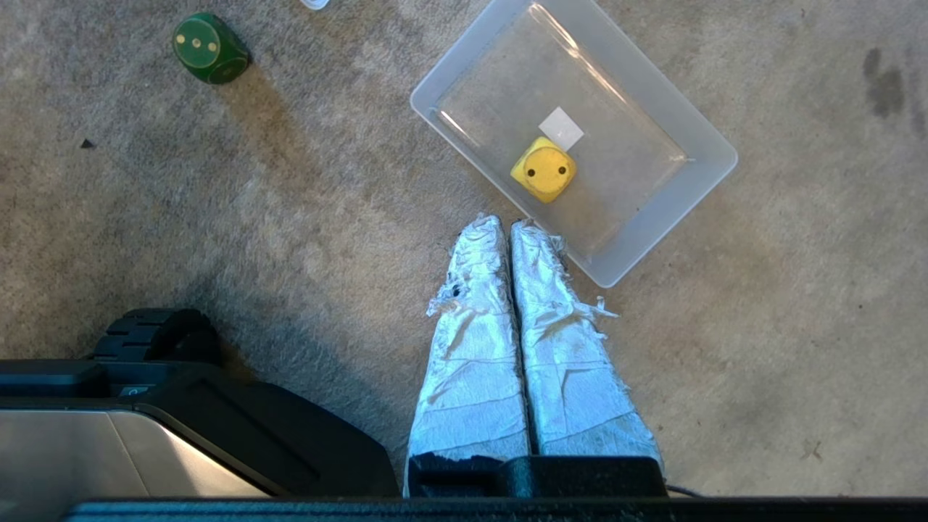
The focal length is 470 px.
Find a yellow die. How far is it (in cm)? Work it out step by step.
Pixel: (542, 172)
Endpoints: (524, 153), (565, 188)
Size in pixels = √((565 - 524)² + (188 - 153)²) = 54 px
Physical size ≈ 5.3 cm
Depth = focal length × physical size / size in pixels = 470 × 5.3 / 54 = 46.1 cm
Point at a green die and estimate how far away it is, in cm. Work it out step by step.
Pixel: (211, 51)
Endpoints: (189, 70), (230, 29)
Size in pixels = √((230 - 189)² + (70 - 29)²) = 58 px
Physical size ≈ 5.6 cm
Depth = focal length × physical size / size in pixels = 470 × 5.6 / 58 = 45.4 cm
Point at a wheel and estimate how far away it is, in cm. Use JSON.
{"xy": [159, 334], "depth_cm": 44.7}
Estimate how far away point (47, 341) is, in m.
0.55
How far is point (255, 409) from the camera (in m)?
0.37
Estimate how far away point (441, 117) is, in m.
0.49
